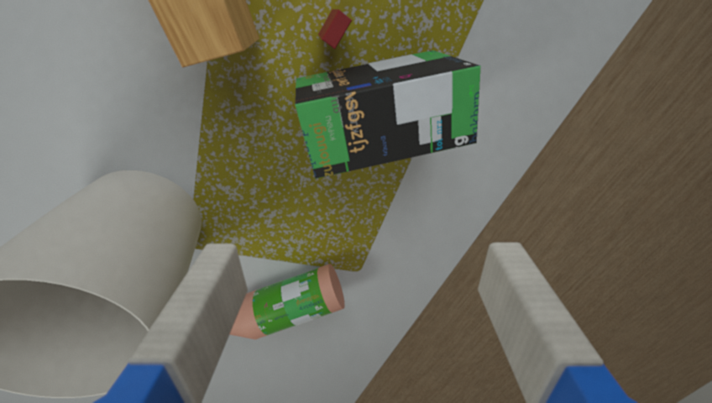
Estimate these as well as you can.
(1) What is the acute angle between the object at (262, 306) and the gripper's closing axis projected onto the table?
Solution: 17 degrees.
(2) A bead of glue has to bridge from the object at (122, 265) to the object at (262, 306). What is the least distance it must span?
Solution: 3.4 inches.
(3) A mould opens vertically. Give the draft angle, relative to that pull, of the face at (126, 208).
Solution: 3 degrees.
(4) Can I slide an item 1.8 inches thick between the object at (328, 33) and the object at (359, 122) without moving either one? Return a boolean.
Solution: False
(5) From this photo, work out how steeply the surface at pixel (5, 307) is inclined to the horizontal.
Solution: 88 degrees.
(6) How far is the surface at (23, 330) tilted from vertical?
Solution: 1 degree.
